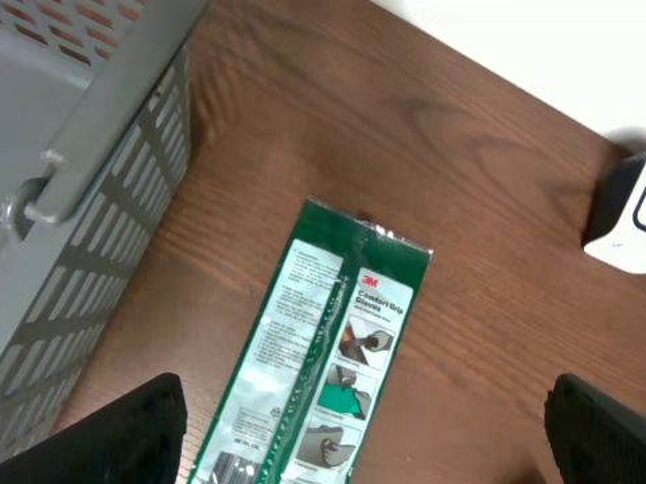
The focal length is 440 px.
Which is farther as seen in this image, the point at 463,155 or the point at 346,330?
the point at 463,155

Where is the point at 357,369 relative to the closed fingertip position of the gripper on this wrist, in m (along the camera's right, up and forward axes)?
(0.025, -0.085, 0.313)

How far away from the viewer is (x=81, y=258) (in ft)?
0.737

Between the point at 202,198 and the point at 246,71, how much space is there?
14.0 centimetres

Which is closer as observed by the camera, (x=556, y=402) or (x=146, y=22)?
(x=556, y=402)

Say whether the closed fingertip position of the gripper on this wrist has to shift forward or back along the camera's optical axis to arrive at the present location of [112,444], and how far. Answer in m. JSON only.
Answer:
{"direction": "back", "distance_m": 0.022}

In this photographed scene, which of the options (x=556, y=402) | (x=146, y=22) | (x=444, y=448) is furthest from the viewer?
(x=444, y=448)

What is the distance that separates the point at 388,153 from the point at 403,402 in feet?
0.841

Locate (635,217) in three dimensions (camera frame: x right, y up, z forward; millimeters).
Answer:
(327, 26, 425)

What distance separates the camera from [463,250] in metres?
0.460

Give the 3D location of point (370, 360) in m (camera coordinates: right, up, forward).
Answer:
(0.046, -0.113, 0.413)

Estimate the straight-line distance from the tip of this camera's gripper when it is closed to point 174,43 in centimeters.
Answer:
13.9

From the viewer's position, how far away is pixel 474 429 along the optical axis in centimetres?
43.1

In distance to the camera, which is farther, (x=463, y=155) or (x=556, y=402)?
(x=463, y=155)

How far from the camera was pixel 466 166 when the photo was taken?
0.477 m

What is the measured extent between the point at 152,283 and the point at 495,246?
0.349 m

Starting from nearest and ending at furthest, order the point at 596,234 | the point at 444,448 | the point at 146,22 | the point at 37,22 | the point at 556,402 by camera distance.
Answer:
the point at 556,402
the point at 146,22
the point at 37,22
the point at 444,448
the point at 596,234

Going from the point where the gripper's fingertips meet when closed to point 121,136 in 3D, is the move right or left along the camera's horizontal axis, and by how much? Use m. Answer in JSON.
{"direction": "left", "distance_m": 0.075}

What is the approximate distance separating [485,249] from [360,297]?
15.5cm

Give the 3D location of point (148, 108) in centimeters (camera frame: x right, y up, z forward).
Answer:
(-8.3, 6.4, 21.7)

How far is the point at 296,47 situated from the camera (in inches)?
18.41

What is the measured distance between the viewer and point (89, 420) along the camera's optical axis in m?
0.075

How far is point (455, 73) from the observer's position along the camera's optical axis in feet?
1.623

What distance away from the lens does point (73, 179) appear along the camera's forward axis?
14.5 cm

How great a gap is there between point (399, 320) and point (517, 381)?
0.150m

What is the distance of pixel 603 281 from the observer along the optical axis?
48.2 centimetres

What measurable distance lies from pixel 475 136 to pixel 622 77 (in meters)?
0.159
